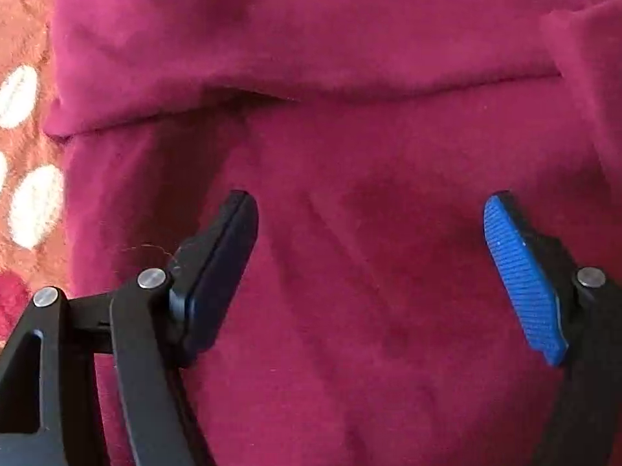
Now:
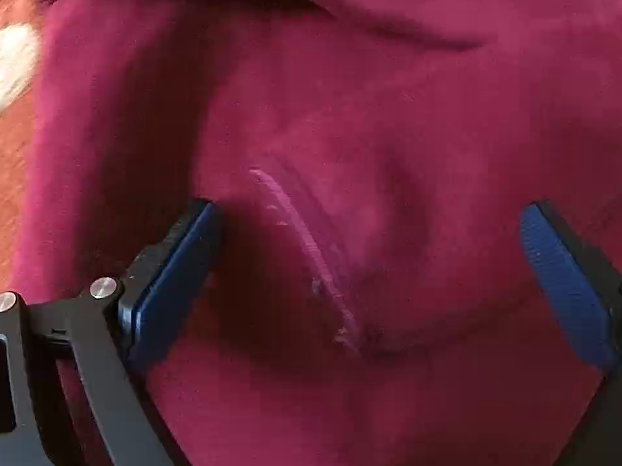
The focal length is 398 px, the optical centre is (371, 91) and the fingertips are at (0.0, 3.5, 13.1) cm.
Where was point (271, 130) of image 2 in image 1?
[265, 216]
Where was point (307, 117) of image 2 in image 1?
[289, 198]
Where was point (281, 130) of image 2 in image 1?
[268, 213]
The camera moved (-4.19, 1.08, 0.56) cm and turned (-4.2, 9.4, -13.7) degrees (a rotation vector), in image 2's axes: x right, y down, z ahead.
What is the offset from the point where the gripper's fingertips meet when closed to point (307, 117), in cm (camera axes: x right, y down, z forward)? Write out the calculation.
Same point in image 1: (289, 198)
Lens distortion: small
Corrected for the turn = (289, 198) rotated by (4.2, -9.4, 13.7) degrees = (199, 141)
Disparity in x = 199 − 307 = -108 px
Pixels from centre = 199 − 371 = -172 px
Depth = (focal length × move right − pixels from centre × move ahead) ÷ disparity = (398 × (-4.19) − (-172) × 0.56) ÷ (-108) = (-1667.62 − (-96.32)) ÷ (-108) = -1571.3 ÷ (-108) = 14.5 cm
Right of the camera = (x − centre x) × depth ÷ focal length = (307 − 371) × 14.5 ÷ 398 = -2.3 cm
Down from the camera = (y − centre y) × depth ÷ focal length = (117 − 91) × 14.5 ÷ 398 = 0.9 cm
From the fingertips = (right, down, depth) − fingertips = (-2.3, 0.9, 14.5) − (0.0, 3.5, 13.1) = (-2.3, -2.6, 1.4) cm
Would closing now pinch that exact spot? no
